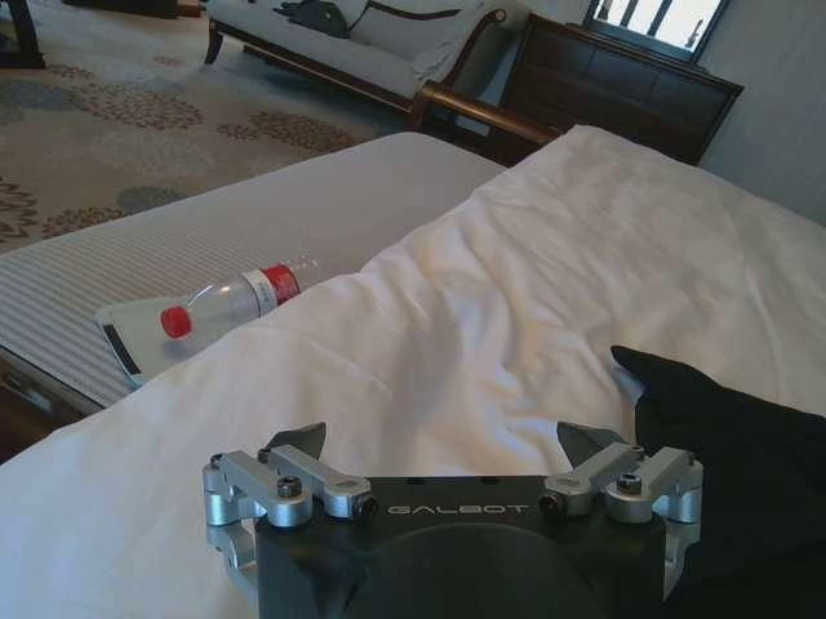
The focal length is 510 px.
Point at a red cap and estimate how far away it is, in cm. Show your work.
Pixel: (176, 321)
Endpoints: (169, 307), (183, 336)
Apparent size = sqrt((183 - 169)**2 + (336 - 307)**2) = 32 px
True size ~ 3.3 cm
Distance = focal length * true size / apparent size = 510 * 3.3 / 32 = 52.6 cm
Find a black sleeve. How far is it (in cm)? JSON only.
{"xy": [735, 439], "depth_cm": 34.4}
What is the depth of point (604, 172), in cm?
105.1
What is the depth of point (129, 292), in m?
0.595
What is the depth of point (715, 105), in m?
2.497
